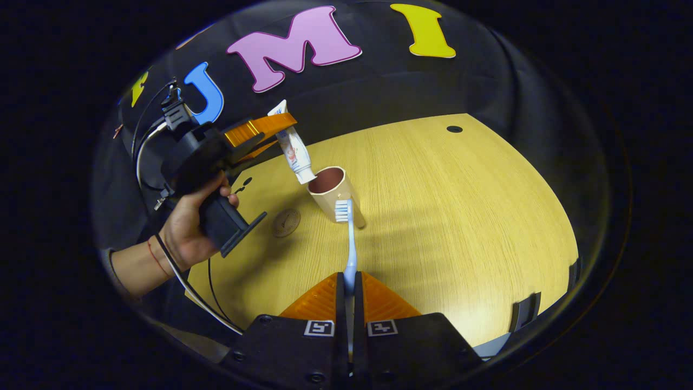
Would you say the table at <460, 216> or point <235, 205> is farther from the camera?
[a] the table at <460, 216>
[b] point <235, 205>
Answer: [a] the table at <460, 216>
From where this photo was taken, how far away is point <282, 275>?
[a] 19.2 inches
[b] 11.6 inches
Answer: [b] 11.6 inches
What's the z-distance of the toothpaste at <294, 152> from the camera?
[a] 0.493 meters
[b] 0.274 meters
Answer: [b] 0.274 meters
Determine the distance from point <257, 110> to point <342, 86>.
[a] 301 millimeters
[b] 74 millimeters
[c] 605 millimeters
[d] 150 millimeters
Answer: [a] 301 millimeters
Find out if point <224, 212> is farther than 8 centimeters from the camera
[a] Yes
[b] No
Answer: [a] Yes
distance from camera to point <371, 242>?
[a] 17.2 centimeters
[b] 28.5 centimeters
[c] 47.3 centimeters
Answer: [b] 28.5 centimeters
